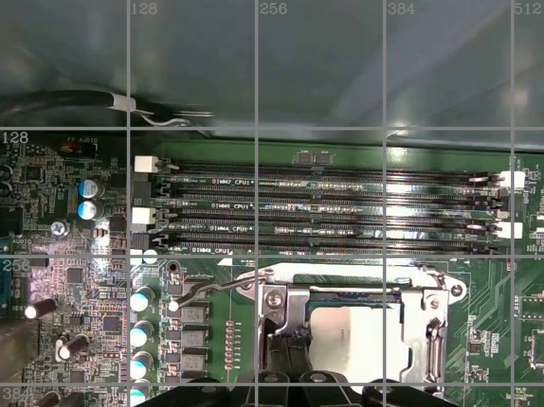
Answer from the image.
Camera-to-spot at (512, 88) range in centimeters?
9.1
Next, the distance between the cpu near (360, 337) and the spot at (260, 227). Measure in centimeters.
6.4
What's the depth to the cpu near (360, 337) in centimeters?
16.1
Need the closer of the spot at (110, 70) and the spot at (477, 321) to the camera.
spot at (110, 70)
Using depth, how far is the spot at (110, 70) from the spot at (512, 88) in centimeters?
9.9
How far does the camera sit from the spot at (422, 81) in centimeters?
9.1
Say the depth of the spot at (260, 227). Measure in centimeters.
16.6
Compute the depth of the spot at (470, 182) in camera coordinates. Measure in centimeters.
16.7
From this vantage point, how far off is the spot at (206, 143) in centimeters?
16.4
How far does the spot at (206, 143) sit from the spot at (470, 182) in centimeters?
11.8
